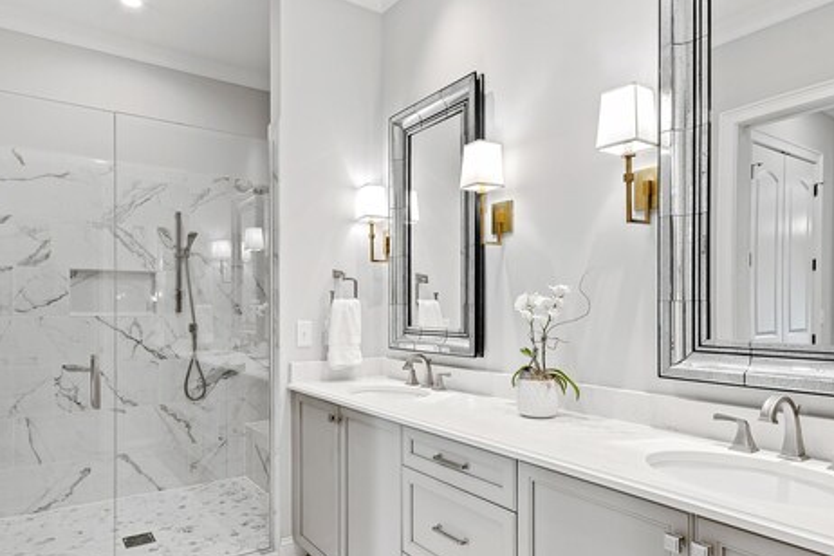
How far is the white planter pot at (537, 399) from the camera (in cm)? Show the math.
Edges: (516, 398), (560, 398)
Real size: about 14.4 cm
Size in the image = 560 - 516 = 44 px
Focal length: about 570 px
Distance = focal length * real size / size in the image = 570 * 14.4 / 44 = 186.5 cm
